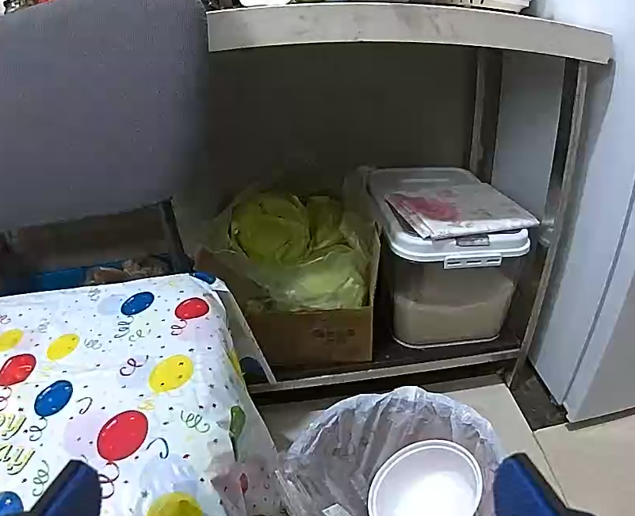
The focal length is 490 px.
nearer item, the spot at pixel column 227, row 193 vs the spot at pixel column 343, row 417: The spot at pixel column 343, row 417.
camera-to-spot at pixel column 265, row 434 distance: 18.1 inches.
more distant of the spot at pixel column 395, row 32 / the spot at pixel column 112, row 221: The spot at pixel column 112, row 221.
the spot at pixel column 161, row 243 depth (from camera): 44.8 inches.
